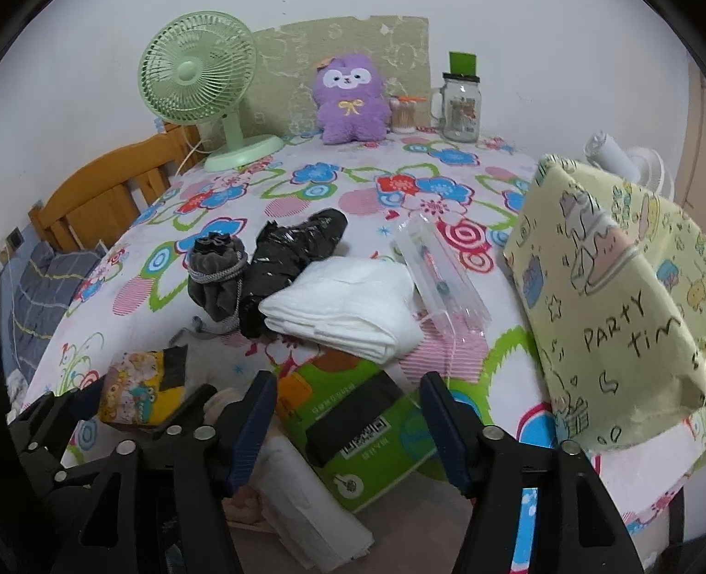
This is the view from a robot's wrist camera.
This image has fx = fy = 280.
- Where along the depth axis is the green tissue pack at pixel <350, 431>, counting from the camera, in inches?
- 4.3 inches.
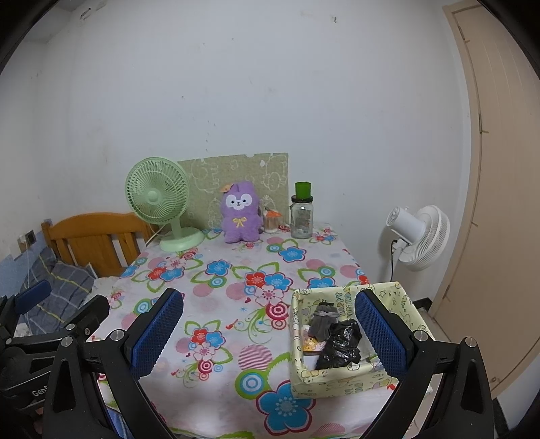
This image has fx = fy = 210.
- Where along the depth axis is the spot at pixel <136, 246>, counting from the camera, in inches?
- 32.7 inches.
